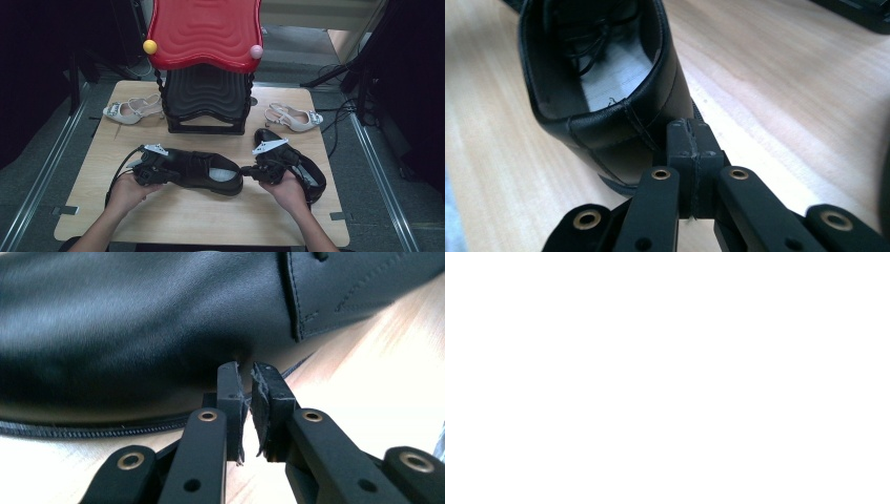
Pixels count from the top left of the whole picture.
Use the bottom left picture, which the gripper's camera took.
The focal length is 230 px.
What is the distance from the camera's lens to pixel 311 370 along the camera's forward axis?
17.0 centimetres

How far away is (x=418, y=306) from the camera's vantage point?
0.799 feet

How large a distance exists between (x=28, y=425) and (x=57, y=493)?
33 mm

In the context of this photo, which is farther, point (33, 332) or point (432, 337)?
point (432, 337)

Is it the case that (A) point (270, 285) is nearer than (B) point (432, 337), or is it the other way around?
(A) point (270, 285)

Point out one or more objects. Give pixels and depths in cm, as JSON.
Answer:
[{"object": "black shoe", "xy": [130, 326], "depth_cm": 8.6}]

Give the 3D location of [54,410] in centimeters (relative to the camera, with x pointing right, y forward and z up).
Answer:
(-7.8, 10.5, -1.5)

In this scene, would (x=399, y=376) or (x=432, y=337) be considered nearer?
(x=399, y=376)

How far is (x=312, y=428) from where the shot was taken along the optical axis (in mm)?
66

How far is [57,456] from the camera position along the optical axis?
0.105 meters

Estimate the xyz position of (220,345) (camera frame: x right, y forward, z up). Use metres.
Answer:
(-0.001, 0.100, 0.014)

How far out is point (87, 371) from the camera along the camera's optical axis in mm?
98

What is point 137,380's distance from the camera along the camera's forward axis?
0.363 feet

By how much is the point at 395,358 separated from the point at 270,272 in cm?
18.6

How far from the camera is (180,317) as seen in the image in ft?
0.292

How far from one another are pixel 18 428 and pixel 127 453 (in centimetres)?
8.0

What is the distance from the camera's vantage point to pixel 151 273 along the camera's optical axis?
3.27 inches

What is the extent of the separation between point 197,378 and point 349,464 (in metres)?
0.072
